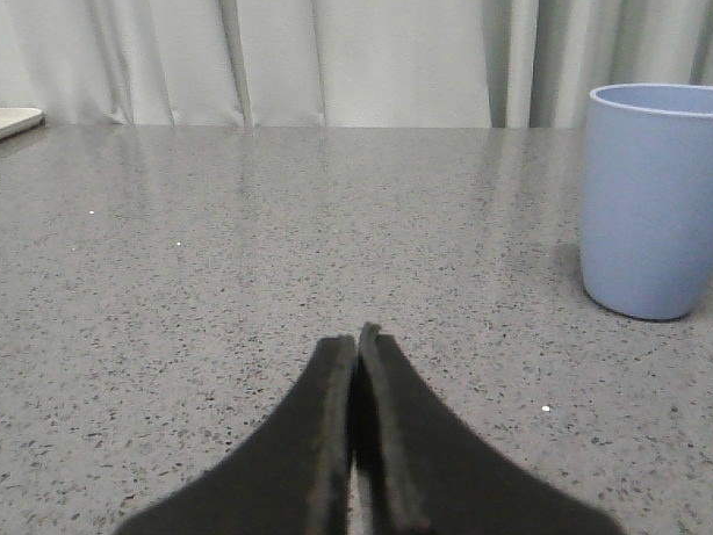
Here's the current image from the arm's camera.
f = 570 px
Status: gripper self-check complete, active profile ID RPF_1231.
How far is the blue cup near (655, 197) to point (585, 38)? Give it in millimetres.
452 mm
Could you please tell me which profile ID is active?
RPF_1231
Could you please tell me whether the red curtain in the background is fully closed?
The curtain is white, not red.
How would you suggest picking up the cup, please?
Grip it gently by its sides.
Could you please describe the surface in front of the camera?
A grey, speckled, stone-like surface.
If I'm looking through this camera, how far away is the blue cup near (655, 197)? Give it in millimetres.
251 mm
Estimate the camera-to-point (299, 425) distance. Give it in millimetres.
82 mm
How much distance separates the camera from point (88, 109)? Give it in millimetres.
672 mm
